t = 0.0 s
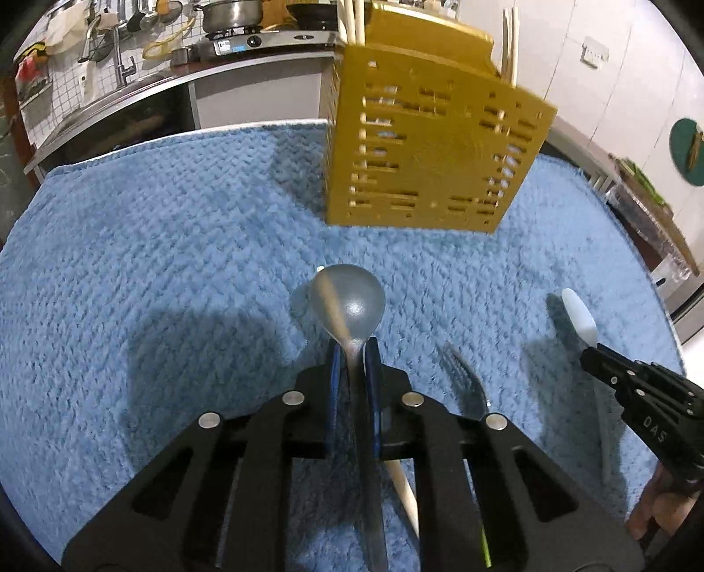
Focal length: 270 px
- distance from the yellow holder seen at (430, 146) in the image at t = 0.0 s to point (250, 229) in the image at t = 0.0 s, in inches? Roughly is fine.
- 5 inches
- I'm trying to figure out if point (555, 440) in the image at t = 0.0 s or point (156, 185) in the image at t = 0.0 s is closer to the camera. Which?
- point (555, 440) in the image at t = 0.0 s
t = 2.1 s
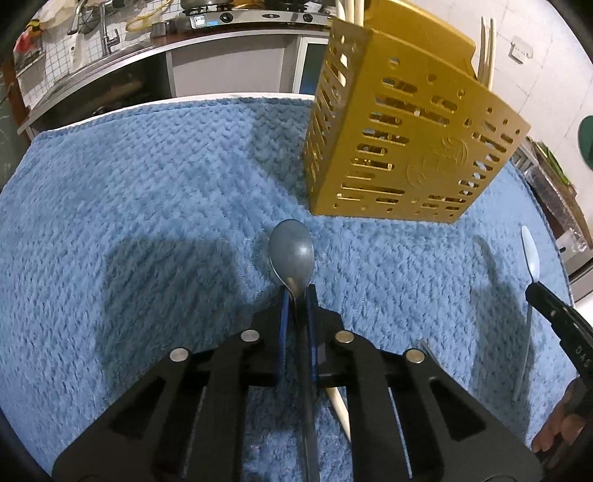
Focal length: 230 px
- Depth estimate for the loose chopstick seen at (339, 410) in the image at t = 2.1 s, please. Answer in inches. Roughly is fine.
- 4 inches
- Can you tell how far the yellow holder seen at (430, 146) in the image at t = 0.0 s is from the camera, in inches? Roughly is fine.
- 6 inches
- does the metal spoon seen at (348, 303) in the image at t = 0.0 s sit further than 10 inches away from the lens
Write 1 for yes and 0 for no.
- 0
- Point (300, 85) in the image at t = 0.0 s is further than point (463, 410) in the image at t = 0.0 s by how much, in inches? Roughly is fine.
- 29 inches
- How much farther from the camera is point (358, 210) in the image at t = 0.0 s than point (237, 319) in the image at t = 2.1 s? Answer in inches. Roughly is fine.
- 3 inches
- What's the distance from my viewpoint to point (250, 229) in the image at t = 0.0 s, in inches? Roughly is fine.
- 7 inches
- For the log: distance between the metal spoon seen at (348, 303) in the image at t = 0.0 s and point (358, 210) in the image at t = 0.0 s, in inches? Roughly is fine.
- 3 inches
